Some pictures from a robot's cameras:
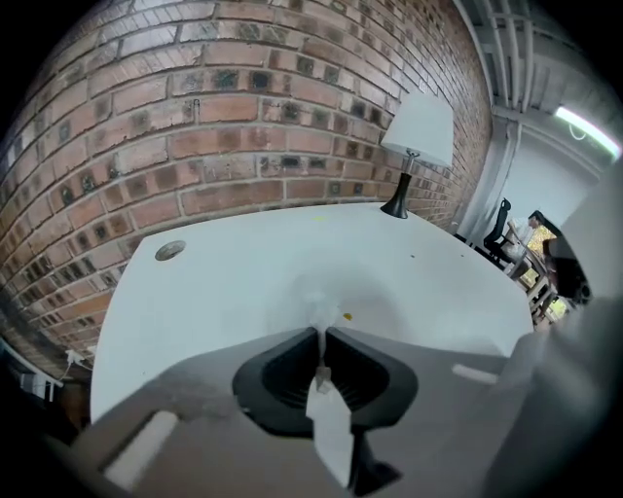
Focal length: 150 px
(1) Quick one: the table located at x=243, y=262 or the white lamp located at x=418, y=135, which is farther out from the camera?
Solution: the white lamp
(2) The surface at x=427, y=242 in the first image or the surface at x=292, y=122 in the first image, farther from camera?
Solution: the surface at x=427, y=242 in the first image
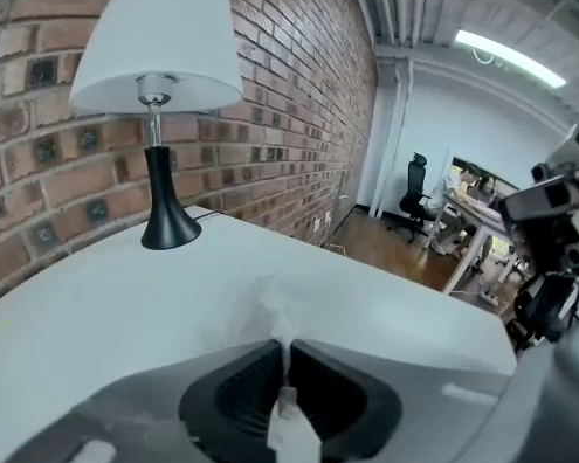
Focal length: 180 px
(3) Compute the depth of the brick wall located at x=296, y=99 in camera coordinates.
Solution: 623 mm
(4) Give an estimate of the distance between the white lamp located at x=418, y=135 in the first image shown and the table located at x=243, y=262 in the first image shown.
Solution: 453 mm
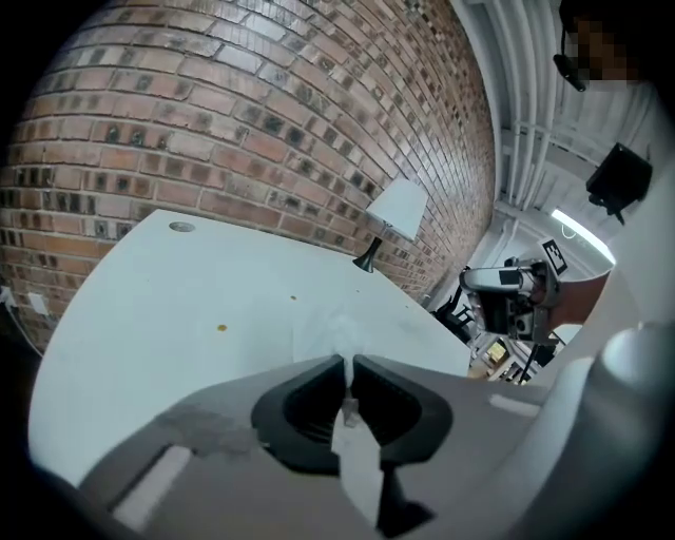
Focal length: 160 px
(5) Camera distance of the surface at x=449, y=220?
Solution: 1181 mm
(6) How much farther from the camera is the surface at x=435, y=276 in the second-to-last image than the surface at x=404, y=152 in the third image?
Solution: 923 mm
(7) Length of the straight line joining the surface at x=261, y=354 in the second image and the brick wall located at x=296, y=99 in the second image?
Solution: 799 mm
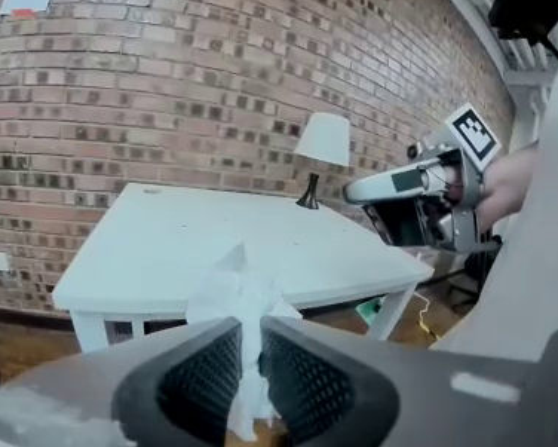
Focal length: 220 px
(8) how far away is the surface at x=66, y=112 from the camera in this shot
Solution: 493 mm
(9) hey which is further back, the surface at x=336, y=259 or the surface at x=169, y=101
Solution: the surface at x=169, y=101
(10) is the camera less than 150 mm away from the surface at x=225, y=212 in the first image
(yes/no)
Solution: no
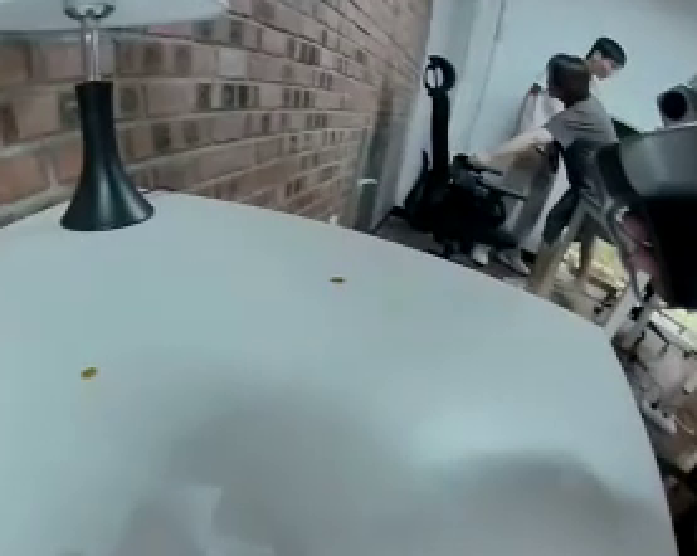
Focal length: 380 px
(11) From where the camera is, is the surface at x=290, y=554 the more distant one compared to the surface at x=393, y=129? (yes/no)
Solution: no
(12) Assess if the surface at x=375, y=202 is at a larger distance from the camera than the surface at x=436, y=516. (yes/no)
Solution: yes
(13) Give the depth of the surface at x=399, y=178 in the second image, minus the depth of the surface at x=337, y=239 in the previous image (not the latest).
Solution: 1917 mm
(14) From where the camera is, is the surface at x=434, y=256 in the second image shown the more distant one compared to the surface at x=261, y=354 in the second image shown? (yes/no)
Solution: yes
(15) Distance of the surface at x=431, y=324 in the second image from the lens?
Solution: 142 mm
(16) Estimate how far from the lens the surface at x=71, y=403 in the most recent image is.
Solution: 136 mm
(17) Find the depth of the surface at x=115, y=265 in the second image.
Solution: 166 mm
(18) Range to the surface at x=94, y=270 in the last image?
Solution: 254 mm
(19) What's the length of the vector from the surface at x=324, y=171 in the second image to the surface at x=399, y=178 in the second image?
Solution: 2107 mm
